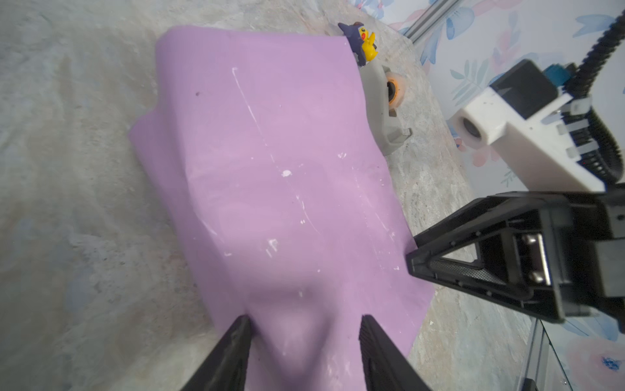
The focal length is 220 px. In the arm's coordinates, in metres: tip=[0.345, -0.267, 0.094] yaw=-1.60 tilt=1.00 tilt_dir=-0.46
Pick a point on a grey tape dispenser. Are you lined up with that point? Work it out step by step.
Grey tape dispenser: pixel (385, 111)
Spot straight below the gripper: (296, 325)
Gap right in the image ≈ 0.165 m
Gap up in the image ≈ 0.237 m
Image right, in the arm's axes = (cos(yaw), sin(yaw)) = (cos(-1.60), sin(-1.60)) = (-0.029, -1.000)
Image up, in the arm's axes = (-sin(yaw), cos(yaw)) = (1.000, -0.029)
Move = gap right × image right + gap up × image up = 0.165 × (-0.029, -1.000) + 0.237 × (1.000, -0.029) = (0.232, -0.172) m
Goal = tip + move = (0.345, -0.267) + (0.232, -0.172) = (0.577, -0.439) m
Distance to move = √(0.232² + (-0.172)²) = 0.289 m
Lined up (within 0.02 m)? 0.289 ≥ 0.02, so no
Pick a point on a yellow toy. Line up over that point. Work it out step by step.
Yellow toy: pixel (367, 44)
Spot straight below the gripper: (296, 325)
Gap right in the image ≈ 0.151 m
Gap up in the image ≈ 0.363 m
Image right, in the arm's axes = (cos(yaw), sin(yaw)) = (cos(-1.60), sin(-1.60)) = (-0.029, -1.000)
Image up, in the arm's axes = (-sin(yaw), cos(yaw)) = (1.000, -0.029)
Move = gap right × image right + gap up × image up = 0.151 × (-0.029, -1.000) + 0.363 × (1.000, -0.029) = (0.359, -0.162) m
Goal = tip + move = (0.345, -0.267) + (0.359, -0.162) = (0.704, -0.429) m
Distance to move = √(0.359² + (-0.162)²) = 0.394 m
Lined up before moving (within 0.02 m)? 0.394 ≥ 0.02, so no
